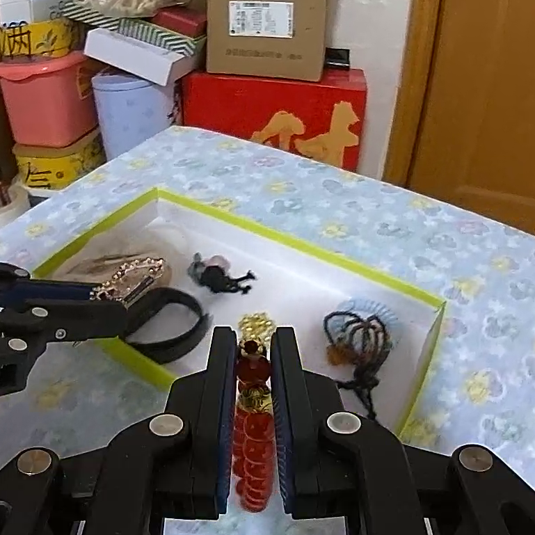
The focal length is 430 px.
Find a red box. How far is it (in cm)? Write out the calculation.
Position in the image: (300, 116)
Edge pixels: (183, 115), (363, 120)
Size in the image = √((363 − 183)² + (120 − 115)²) = 180 px
True size ≈ 39.3 cm
Distance from the camera = focal length × true size / size in the image = 430 × 39.3 / 180 = 93.9 cm
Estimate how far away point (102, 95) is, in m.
0.84
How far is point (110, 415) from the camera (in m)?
0.24
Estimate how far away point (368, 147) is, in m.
1.07
